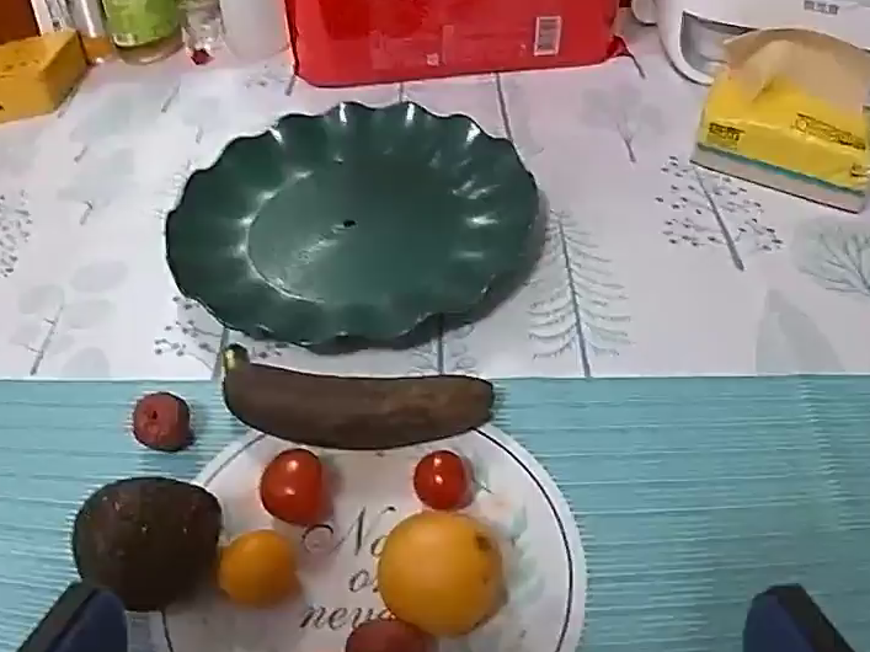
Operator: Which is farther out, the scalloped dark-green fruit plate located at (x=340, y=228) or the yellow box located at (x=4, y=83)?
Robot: the yellow box
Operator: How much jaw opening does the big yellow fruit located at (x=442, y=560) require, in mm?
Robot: 51 millimetres
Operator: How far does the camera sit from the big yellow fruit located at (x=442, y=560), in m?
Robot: 0.292 metres
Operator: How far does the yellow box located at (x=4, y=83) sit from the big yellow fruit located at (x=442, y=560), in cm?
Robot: 63.8 centimetres
